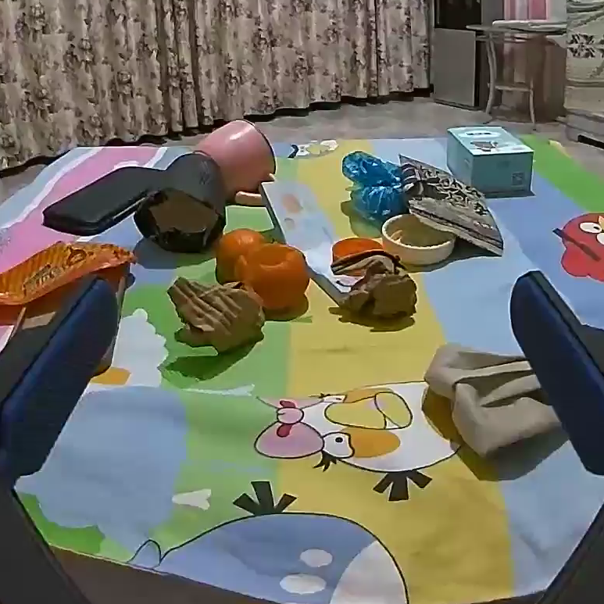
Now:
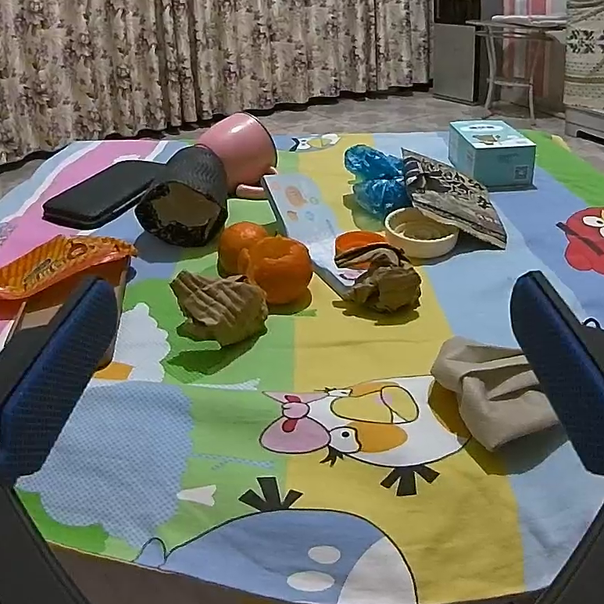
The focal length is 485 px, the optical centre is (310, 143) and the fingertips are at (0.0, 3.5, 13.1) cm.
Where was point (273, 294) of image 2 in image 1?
[269, 301]
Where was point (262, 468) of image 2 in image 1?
[256, 472]
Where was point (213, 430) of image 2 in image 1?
[208, 434]
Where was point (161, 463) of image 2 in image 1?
[156, 467]
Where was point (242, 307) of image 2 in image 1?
[238, 314]
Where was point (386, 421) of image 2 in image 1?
[379, 427]
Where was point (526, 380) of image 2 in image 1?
[519, 386]
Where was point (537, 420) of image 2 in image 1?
[529, 427]
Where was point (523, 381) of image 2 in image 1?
[515, 388]
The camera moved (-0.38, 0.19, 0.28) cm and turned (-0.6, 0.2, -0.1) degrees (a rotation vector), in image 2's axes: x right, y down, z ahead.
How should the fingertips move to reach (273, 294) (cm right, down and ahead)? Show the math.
Match in image 1: (269, 301)
Lens distortion: small
With the camera's turn undone = (269, 301) rotated by (0.6, -0.2, 0.1) degrees = (267, 295)
Disparity in x = 267 − 273 = -6 px, too small to triangulate
Estimated depth ≈ 30.5 cm
Right of the camera ≈ -2.4 cm
Down from the camera ≈ 9.9 cm
From the fingertips = (right, down, depth) − fingertips = (-2.4, 9.9, 30.5) − (0.0, 3.5, 13.1) = (-2.4, 6.4, 17.4) cm
Between the fingers? no
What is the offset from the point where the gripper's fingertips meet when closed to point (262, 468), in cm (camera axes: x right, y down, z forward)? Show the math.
Match in image 1: (256, 472)
Lens distortion: too large to triangulate
Estimated depth ≈ 17.3 cm
Right of the camera ≈ -2.1 cm
Down from the camera ≈ 13.9 cm
From the fingertips = (right, down, depth) − fingertips = (-2.1, 13.9, 17.3) − (0.0, 3.5, 13.1) = (-2.1, 10.4, 4.2) cm
Between the fingers? no
